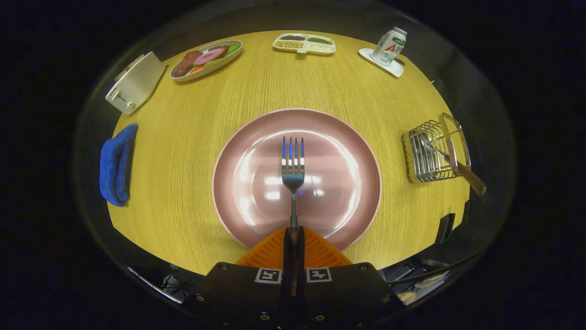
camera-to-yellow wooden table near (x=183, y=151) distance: 16.7 centimeters
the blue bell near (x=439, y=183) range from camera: Not in this picture
